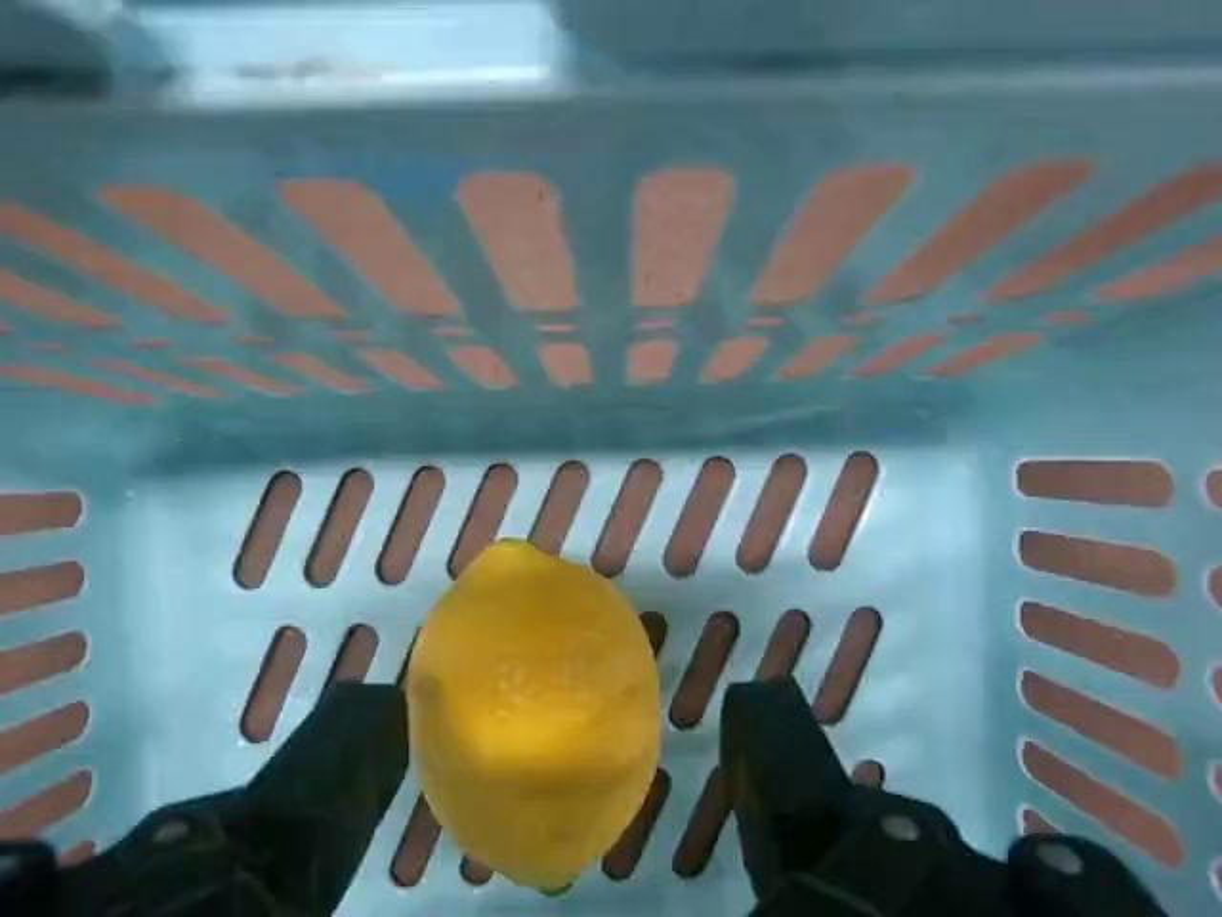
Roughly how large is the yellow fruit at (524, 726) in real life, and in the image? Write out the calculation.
Actual span ≈ 6.6 cm
Endpoints: (457, 840), (610, 584)
Apparent span = √((610 - 457)² + (840 - 584)²) = 298 px
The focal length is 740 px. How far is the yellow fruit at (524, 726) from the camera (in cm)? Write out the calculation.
Distance from the camera = focal length · actual span / apparent span = 740 · 6.6 / 298 = 16.4 cm
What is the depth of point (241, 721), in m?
0.22
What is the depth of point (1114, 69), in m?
0.06
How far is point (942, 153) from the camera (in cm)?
7.5
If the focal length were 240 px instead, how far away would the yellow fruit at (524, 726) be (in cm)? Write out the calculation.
Distance from the camera = focal length · actual span / apparent span = 240 · 6.6 / 298 = 5.3 cm
